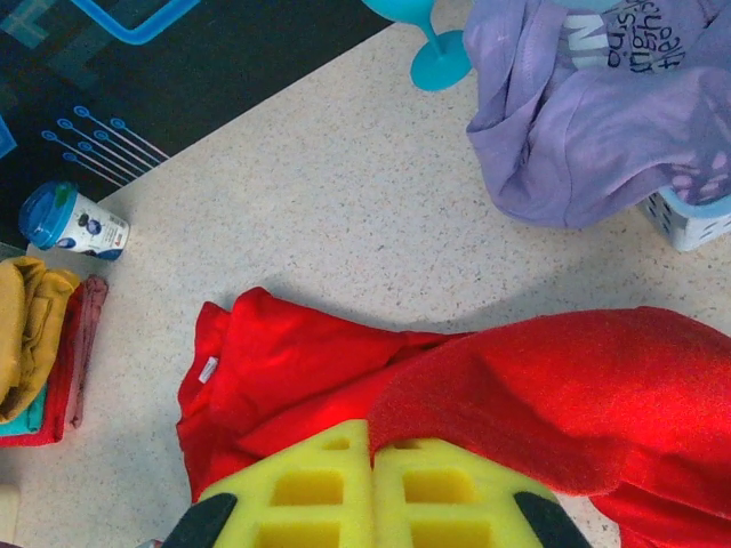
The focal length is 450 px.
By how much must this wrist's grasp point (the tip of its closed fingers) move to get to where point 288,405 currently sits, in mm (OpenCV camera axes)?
(-72, 80, 308)

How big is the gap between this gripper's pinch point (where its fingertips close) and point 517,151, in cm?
26.4

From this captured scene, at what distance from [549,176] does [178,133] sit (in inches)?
20.90

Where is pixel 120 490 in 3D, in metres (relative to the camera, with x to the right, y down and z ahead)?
(-0.277, 0.238, 0.497)

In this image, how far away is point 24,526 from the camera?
1.833 feet

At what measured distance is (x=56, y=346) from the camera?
553 mm

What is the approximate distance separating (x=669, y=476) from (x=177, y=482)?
436 millimetres

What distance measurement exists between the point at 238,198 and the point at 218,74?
15.8 centimetres

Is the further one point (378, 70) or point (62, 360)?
point (62, 360)

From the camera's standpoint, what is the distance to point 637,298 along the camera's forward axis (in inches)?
12.13

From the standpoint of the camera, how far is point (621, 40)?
33.8 cm

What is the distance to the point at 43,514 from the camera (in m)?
0.549

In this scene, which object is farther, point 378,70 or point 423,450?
point 378,70

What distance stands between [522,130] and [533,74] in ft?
0.136

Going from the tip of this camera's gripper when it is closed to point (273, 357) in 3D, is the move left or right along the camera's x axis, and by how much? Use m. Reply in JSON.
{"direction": "left", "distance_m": 0.088}

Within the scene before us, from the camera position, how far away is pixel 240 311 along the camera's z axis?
0.433 m

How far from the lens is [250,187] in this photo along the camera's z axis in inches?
21.91

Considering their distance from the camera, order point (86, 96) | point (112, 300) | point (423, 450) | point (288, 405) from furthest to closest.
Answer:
point (112, 300)
point (86, 96)
point (288, 405)
point (423, 450)

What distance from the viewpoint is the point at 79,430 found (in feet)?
1.864

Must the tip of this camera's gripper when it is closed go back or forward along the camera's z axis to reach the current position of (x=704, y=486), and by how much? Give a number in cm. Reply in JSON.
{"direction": "forward", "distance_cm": 12.4}

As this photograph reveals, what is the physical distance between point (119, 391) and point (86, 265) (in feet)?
0.828

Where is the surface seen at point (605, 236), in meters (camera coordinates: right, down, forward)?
(0.178, -0.031, 0.332)

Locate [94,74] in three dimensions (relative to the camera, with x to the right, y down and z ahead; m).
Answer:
(-0.333, -0.249, 0.540)

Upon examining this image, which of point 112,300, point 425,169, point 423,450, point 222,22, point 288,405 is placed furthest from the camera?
point 112,300

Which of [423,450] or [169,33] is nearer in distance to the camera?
[423,450]

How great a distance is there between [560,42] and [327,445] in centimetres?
33.9

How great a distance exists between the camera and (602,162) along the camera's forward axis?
269 mm
